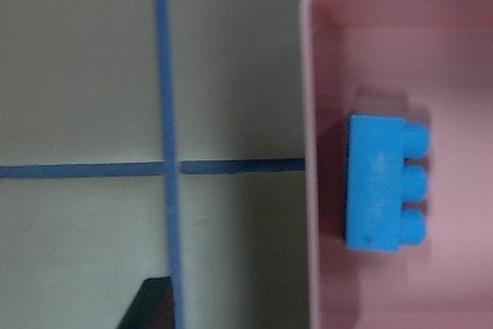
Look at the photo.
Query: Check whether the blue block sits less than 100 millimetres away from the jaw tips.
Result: nope
